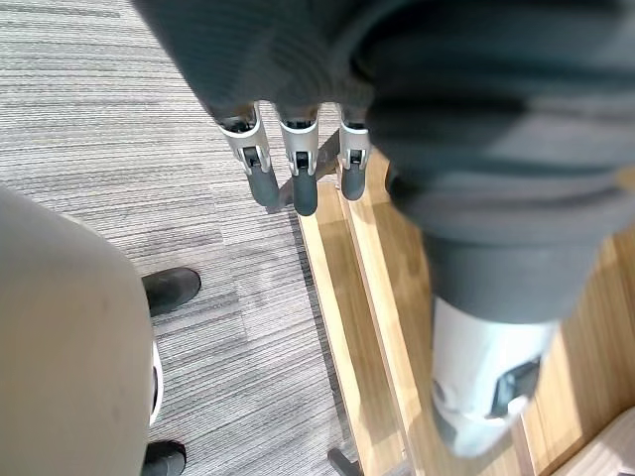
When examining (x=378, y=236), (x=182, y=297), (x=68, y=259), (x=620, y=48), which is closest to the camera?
(x=620, y=48)

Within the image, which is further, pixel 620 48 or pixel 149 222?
pixel 149 222

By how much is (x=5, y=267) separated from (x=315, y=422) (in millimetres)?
612

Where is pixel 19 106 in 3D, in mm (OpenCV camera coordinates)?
(-463, -210, 447)

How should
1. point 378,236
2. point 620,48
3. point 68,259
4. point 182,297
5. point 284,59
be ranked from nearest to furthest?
1. point 620,48
2. point 284,59
3. point 68,259
4. point 378,236
5. point 182,297

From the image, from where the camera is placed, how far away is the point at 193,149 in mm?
543

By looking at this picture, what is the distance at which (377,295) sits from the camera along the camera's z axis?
14.68 inches

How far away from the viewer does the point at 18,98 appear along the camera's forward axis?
447 mm

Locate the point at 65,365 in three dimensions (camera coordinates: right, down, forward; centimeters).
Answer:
(-10.2, 4.7, 11.7)

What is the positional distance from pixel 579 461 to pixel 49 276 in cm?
36.6

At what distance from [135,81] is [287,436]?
0.696m

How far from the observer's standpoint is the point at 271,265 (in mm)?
586

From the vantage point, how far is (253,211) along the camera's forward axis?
0.581 meters

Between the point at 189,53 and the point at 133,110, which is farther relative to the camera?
the point at 133,110

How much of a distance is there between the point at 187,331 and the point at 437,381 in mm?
525

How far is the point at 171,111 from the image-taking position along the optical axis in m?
0.533

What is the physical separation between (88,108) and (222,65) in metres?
0.578

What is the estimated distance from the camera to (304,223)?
52.8 centimetres

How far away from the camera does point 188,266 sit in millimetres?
521

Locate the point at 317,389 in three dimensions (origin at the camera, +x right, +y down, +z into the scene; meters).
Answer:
(-0.015, 0.292, 0.607)

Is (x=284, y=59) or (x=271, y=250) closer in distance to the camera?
(x=284, y=59)

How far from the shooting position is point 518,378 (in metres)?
0.061

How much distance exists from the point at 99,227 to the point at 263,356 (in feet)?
1.145
